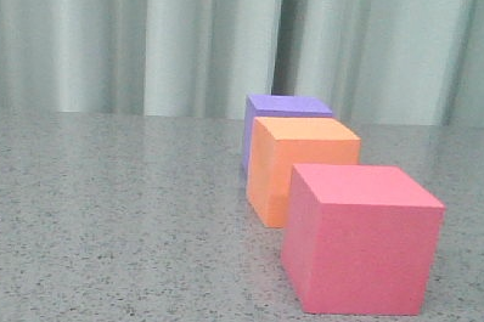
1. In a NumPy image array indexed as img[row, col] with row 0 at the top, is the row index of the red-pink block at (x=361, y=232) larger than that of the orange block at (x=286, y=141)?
Yes
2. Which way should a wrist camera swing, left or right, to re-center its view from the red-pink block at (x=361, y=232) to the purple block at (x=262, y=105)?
Left
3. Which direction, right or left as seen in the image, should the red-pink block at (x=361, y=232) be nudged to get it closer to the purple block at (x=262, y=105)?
Left
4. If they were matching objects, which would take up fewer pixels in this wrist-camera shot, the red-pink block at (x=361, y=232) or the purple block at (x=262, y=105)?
The purple block
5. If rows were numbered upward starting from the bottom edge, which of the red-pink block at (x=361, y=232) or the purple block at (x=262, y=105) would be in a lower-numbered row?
The red-pink block
